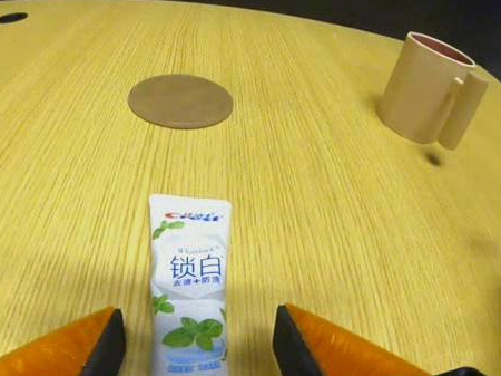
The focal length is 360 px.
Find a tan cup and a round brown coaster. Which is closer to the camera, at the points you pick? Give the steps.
Tan cup: pixel (433, 93), depth ~ 25.7 cm
Round brown coaster: pixel (176, 100), depth ~ 29.7 cm
Compare the depths: 25.7 < 29.7
Answer: tan cup
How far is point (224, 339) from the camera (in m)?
0.138
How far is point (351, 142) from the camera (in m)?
0.282
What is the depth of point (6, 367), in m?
0.088
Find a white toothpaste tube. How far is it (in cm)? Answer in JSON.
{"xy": [186, 218], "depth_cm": 18.9}
